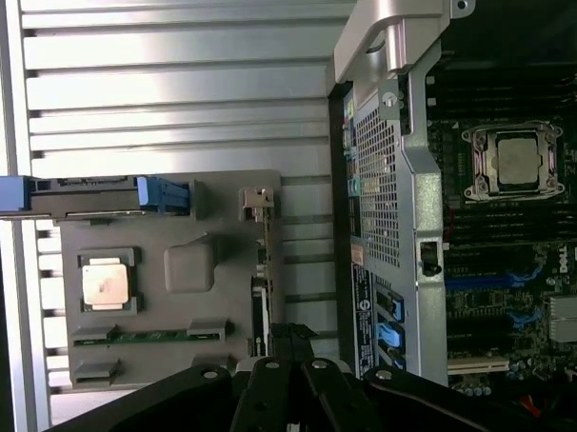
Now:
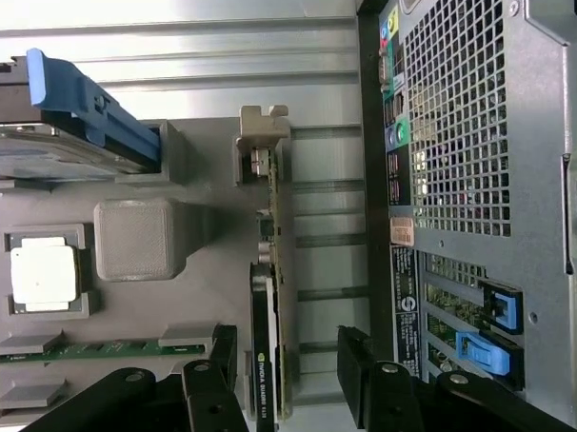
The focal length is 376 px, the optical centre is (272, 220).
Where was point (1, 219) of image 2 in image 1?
[74, 245]
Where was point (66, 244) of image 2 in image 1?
[120, 262]
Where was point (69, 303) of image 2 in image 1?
[123, 304]
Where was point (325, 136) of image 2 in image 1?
[305, 183]
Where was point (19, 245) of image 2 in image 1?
[88, 263]
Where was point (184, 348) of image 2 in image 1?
[204, 336]
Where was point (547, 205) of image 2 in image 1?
[409, 253]
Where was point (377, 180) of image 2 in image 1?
[341, 217]
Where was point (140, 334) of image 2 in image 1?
[172, 326]
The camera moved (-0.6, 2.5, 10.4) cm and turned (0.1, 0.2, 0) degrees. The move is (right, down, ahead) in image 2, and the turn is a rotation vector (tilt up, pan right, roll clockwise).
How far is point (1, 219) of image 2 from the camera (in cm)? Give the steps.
In image 1: (74, 245)
Lens distortion: small
Corrected for the turn = (74, 245) rotated by (-0.1, -0.2, 0) degrees = (72, 246)
Disparity in x = 72 - 1 = 71 px
Pixels from centre = 72 - 272 = -200 px
Depth = (focal length × move right - pixels from centre × move ahead) / disparity = (376 × (-0.6) - (-200) × 10.4) / 71 = (-225.6 - (-2080)) / 71 = 1854.4 / 71 = 26.1 cm
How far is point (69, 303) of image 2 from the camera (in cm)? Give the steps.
In image 1: (123, 304)
Lens distortion: small
Corrected for the turn = (123, 304) rotated by (-0.1, -0.2, 0) degrees = (121, 305)
Disparity in x = 121 - 69 = 52 px
Pixels from centre = 121 - 272 = -151 px
Depth = (focal length × move right - pixels from centre × move ahead) / disparity = (376 × (-0.6) - (-151) × 10.4) / 52 = (-225.6 - (-1570.4)) / 52 = 1344.8 / 52 = 25.9 cm
